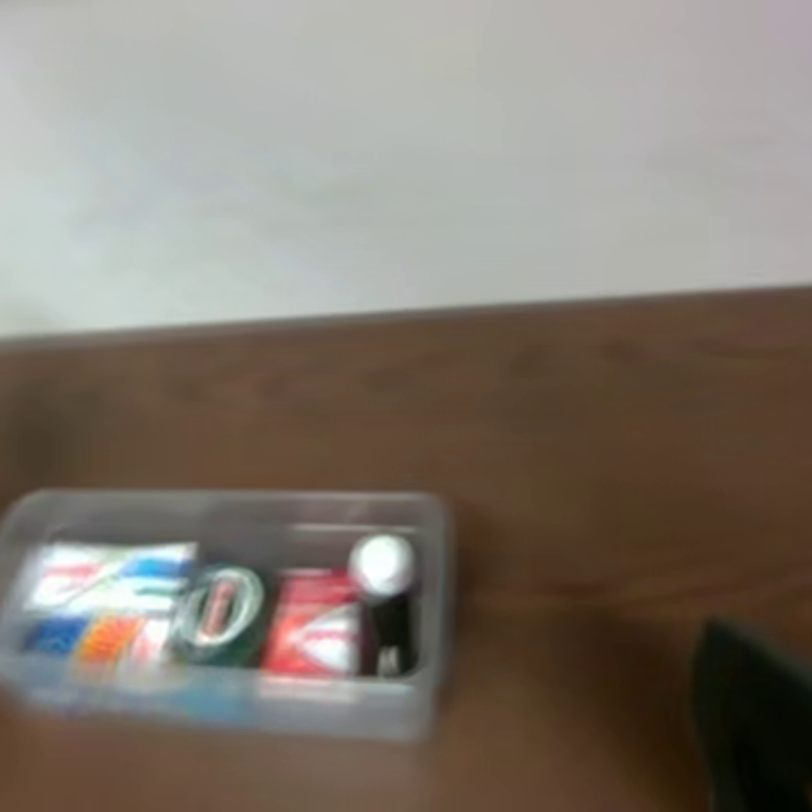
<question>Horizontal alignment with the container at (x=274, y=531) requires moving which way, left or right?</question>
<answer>Left.</answer>
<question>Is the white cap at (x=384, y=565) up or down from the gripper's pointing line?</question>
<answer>Down.</answer>
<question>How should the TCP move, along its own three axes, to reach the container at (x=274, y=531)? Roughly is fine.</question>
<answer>0.04 m left; 0.23 m down; 0.36 m forward.</answer>
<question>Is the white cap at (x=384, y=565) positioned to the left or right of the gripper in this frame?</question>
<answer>Right.</answer>
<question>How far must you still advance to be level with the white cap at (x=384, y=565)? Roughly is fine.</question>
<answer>0.27 m.</answer>
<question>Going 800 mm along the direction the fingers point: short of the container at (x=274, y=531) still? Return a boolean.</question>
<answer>False</answer>
